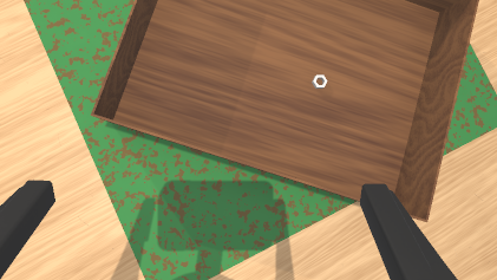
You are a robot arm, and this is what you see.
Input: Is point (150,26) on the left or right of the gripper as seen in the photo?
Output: left
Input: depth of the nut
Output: 432 mm
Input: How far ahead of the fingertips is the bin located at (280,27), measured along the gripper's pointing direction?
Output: 338 mm
